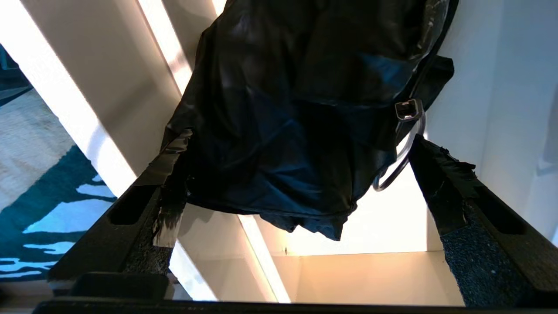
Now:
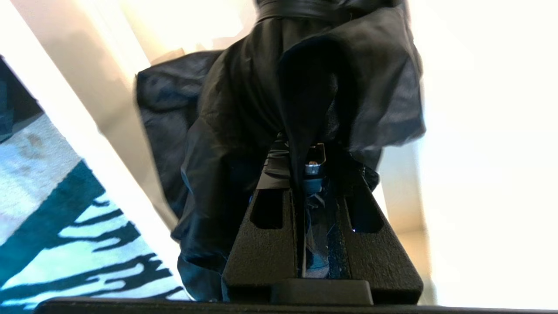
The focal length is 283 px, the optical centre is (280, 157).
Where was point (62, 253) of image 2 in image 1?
[79, 208]
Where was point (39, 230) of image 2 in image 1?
[58, 184]
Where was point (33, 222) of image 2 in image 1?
[53, 176]
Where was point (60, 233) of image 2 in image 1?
[78, 189]
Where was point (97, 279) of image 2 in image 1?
hidden
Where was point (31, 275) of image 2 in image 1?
[50, 224]
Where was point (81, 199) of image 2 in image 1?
hidden
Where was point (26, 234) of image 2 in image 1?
[46, 186]
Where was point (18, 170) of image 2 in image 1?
[39, 123]
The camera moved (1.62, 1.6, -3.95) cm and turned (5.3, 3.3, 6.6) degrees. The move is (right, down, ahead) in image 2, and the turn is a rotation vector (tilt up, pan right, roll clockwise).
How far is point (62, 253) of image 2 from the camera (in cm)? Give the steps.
In image 1: (79, 208)
Lens distortion: small
Without the rotation = (79, 208) rotated by (-5.3, -3.3, -6.6) degrees = (57, 264)
Disparity in y = 264 − 253 = 11 px
Pixels from centre = 264 − 157 = 107 px
Depth = (focal length × move down − pixels from centre × move ahead) ÷ disparity = (283 × 1.6 − 107 × (-3.95)) ÷ 11 = (452.8 − (-422.65)) ÷ 11 = 875.45 ÷ 11 = 79.6 cm
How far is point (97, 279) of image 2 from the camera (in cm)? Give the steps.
In image 1: hidden, so can't triangulate
Depth ≈ 83.3 cm
